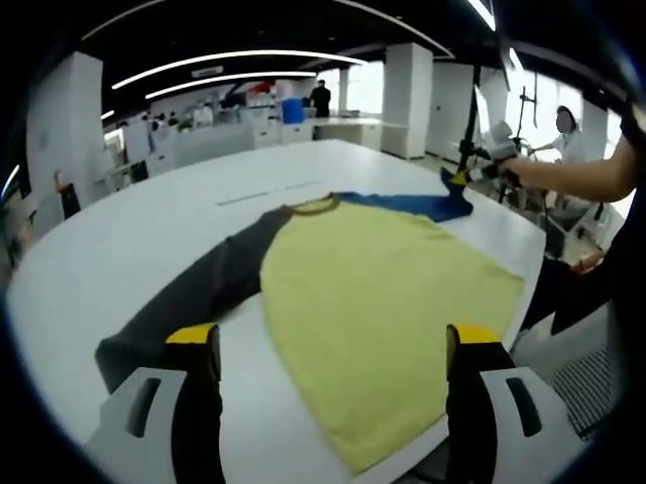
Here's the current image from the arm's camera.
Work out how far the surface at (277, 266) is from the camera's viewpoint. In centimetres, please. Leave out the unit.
29.9
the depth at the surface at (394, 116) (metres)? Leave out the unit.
3.714
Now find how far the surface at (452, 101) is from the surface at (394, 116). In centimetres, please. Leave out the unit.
137.2
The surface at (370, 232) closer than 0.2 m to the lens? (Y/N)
N
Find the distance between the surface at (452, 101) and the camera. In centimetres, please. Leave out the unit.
322.4
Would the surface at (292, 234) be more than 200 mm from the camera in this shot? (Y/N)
Y
